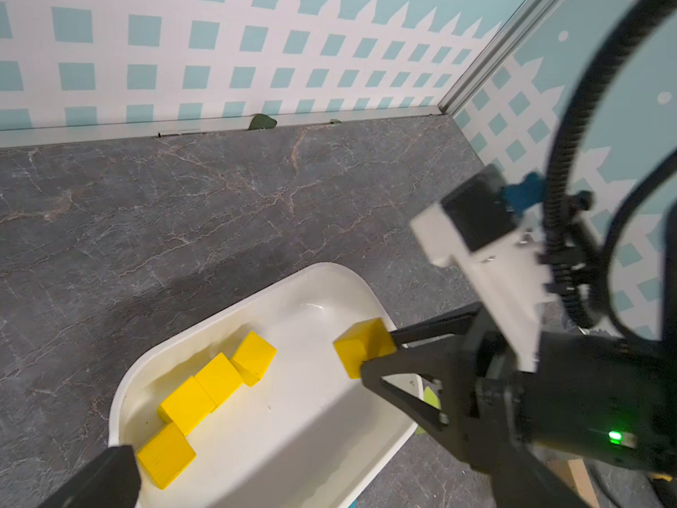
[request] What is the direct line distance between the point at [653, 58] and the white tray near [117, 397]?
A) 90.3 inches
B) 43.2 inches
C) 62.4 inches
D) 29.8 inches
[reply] D
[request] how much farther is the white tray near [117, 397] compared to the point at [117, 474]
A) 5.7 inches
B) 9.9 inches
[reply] A
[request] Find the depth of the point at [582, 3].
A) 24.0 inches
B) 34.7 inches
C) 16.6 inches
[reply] A
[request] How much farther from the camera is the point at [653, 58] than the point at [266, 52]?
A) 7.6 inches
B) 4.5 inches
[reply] B
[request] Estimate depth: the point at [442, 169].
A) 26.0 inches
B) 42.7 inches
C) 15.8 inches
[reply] A
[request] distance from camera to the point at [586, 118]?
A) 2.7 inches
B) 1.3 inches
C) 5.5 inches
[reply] C
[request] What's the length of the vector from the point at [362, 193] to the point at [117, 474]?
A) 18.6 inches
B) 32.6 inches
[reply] A
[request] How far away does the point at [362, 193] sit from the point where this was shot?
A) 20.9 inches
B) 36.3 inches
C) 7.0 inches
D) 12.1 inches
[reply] A
